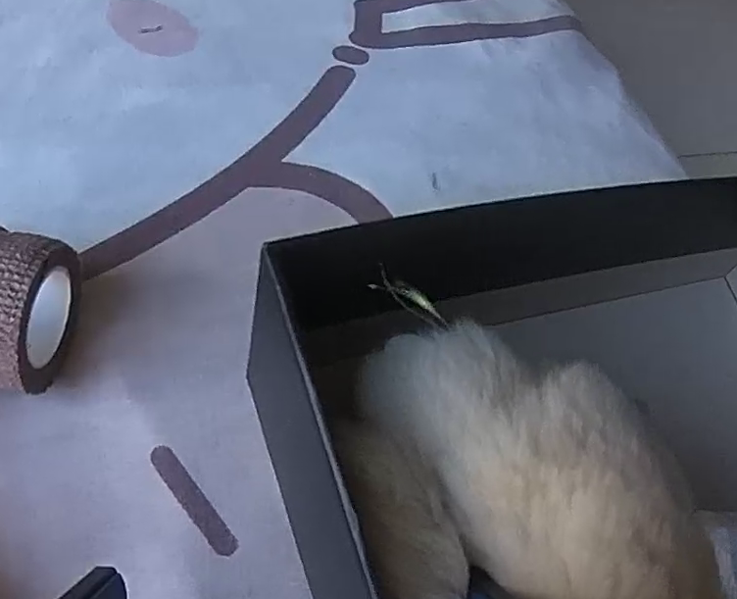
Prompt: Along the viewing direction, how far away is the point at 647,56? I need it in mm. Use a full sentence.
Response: The point at 647,56 sits 643 mm from the camera.

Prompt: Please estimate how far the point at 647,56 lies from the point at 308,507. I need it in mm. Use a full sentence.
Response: The 3D distance between the point at 647,56 and the point at 308,507 comes to 628 mm.

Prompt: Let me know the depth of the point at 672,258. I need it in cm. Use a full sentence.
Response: The distance between the lens and the point at 672,258 is 23.8 cm.

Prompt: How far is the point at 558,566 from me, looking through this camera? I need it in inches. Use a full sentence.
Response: From where the picture was taken, the point at 558,566 is about 5.1 in away.

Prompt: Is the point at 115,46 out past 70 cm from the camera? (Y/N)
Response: N

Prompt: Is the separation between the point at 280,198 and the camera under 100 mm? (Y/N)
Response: N

